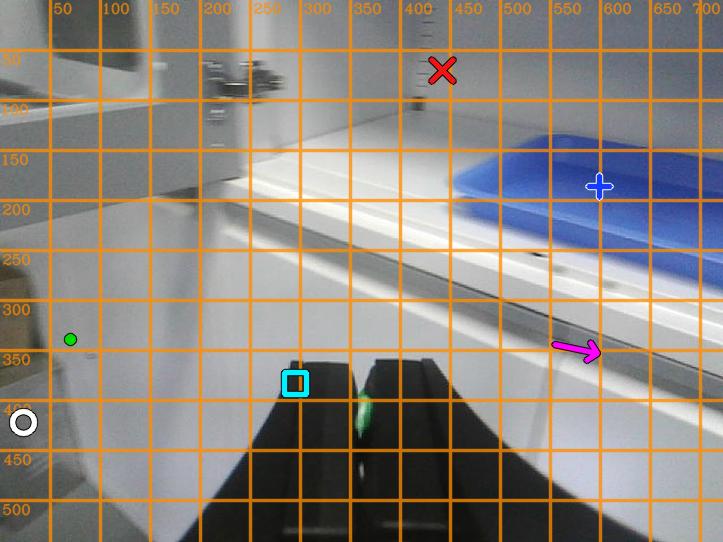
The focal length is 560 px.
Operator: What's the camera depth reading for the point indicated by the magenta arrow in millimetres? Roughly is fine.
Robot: 428
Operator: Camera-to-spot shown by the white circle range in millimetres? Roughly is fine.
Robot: 1225
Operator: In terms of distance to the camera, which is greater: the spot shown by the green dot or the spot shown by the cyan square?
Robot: spot shown by the green dot
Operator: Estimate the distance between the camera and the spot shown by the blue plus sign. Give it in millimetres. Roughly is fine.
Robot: 607
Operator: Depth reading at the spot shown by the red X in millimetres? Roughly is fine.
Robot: 919
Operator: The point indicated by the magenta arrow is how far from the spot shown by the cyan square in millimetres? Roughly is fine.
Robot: 376
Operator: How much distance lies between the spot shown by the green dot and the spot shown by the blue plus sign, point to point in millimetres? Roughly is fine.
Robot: 1027
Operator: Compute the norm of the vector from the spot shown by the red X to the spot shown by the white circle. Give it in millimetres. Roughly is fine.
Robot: 1140
